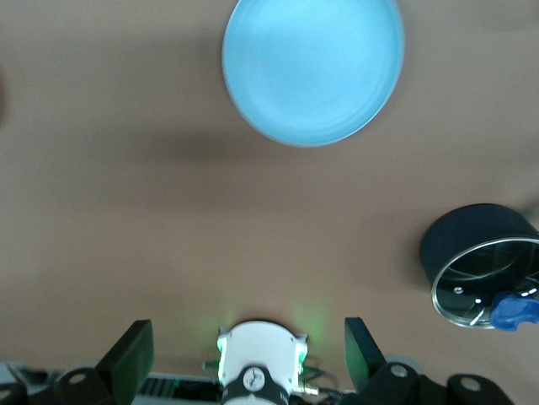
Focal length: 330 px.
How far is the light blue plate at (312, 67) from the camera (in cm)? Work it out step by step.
Real span ≈ 20.5 cm
Edges: (224, 73), (399, 73)
Span in pixels = 399 − 224 = 175 px
Distance from the camera = focal length × real span / span in pixels = 330 × 20.5 / 175 = 38.7 cm
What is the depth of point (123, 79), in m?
0.419
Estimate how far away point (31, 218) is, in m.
0.558
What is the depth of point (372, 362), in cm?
11.3
